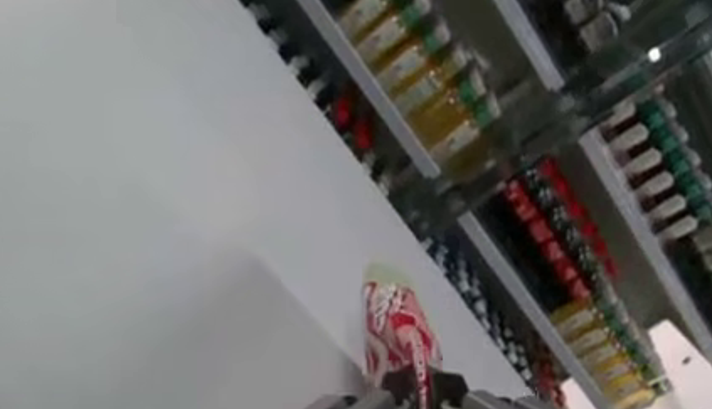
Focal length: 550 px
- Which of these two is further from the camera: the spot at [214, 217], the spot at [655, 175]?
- I think the spot at [655, 175].
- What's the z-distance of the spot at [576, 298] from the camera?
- Depth: 1.47 m.
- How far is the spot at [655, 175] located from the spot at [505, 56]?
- approx 0.51 m
